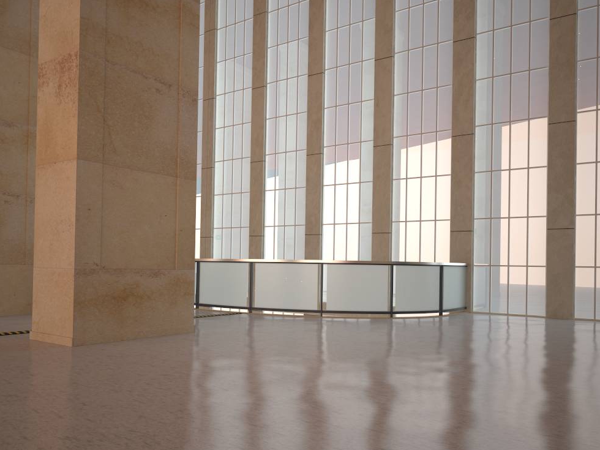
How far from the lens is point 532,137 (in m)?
18.7

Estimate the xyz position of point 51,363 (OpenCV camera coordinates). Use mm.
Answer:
(-3840, 2149, 8278)

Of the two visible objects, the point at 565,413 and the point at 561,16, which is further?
the point at 561,16

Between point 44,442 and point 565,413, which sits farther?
point 565,413

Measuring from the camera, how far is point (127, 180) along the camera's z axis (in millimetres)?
11210

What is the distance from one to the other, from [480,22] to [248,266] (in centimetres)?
1418

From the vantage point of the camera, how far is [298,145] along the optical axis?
2456 cm

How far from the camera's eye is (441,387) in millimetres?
7091

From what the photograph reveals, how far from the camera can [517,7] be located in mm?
19327

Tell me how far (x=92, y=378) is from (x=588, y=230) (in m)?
15.9

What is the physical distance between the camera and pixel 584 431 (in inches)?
205

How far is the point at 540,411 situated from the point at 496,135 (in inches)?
592

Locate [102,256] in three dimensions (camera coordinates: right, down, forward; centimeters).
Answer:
(-388, 62, 1066)

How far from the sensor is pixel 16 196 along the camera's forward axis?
15913mm

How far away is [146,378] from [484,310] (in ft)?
48.0

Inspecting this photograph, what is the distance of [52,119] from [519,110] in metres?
15.0

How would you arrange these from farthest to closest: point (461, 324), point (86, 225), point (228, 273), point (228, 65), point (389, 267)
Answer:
1. point (228, 65)
2. point (389, 267)
3. point (228, 273)
4. point (461, 324)
5. point (86, 225)

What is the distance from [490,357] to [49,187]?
9025mm

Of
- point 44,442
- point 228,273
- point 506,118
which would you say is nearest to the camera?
point 44,442

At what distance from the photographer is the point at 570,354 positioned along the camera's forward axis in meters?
10.0

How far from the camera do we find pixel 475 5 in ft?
66.0

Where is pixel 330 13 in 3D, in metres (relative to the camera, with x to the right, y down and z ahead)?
(1.31, -9.13, 24.04)

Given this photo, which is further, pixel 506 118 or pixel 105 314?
pixel 506 118
